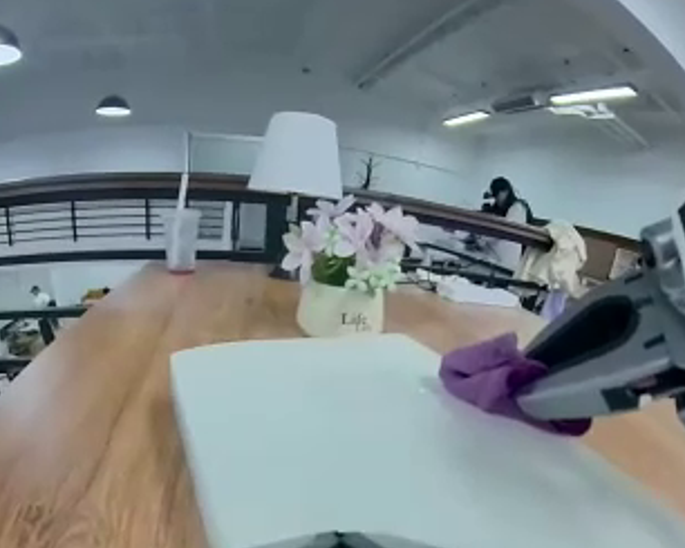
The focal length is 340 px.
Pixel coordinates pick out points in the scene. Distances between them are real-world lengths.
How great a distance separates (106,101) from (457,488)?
234.50 inches

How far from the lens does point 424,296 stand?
2.703 ft

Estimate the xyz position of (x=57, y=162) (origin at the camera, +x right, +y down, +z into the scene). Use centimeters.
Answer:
(-416.4, -191.1, 424.4)

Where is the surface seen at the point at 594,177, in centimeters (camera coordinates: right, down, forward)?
(345.9, -151.0, 422.2)

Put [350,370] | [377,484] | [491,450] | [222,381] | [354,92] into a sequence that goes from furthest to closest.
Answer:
1. [354,92]
2. [350,370]
3. [222,381]
4. [491,450]
5. [377,484]

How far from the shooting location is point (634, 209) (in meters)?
3.66

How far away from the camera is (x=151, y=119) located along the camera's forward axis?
14.958 ft

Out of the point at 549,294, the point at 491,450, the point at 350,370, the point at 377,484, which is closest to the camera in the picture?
the point at 377,484

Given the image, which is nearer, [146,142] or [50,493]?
[50,493]

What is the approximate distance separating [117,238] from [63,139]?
1.76 m

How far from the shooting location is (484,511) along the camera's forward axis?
0.426 ft

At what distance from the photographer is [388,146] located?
559.4 centimetres

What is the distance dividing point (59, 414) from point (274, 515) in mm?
251

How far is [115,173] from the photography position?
2.916ft

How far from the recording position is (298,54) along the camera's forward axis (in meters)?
4.77

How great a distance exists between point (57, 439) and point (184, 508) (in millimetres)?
138

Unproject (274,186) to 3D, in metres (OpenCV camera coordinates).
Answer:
(-0.141, -0.186, 0.719)

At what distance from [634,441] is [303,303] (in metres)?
0.48

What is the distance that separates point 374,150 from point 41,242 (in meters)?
5.26

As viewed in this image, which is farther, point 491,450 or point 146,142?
point 146,142

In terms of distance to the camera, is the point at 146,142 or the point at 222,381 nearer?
the point at 222,381

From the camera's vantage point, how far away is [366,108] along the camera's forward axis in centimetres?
537.3

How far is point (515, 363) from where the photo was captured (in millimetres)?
199
